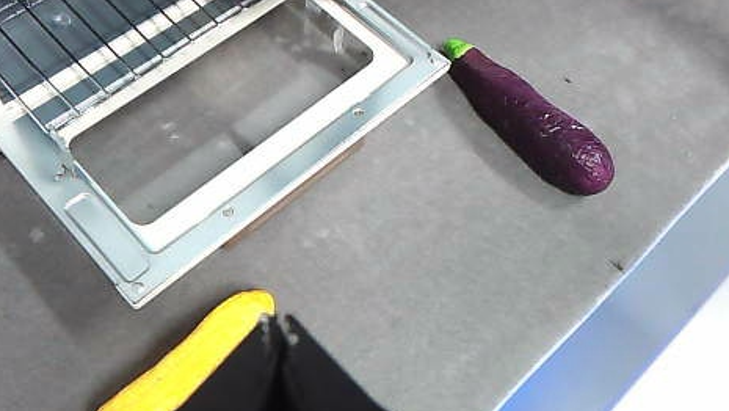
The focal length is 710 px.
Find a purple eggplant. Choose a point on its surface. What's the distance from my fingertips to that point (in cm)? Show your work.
Where the fingertips would meet: at (283, 366), depth ~ 12.3 cm
Purple eggplant: at (551, 140), depth ~ 50.8 cm
Ahead = object depth - fingertip depth = 50.8 - 12.3 = 38.5 cm
Right of the fingertips ~ 19.3 cm
Down from the fingertips ~ -6.9 cm
Straight-line distance = sqrt(ahead**2 + right**2 + down**2) = sqrt(38.5**2 + 19.3**2 + (-6.9)**2) = 43.6 cm
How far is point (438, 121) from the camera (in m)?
0.551
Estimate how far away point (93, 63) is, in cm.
50.9
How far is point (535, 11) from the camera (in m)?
0.611
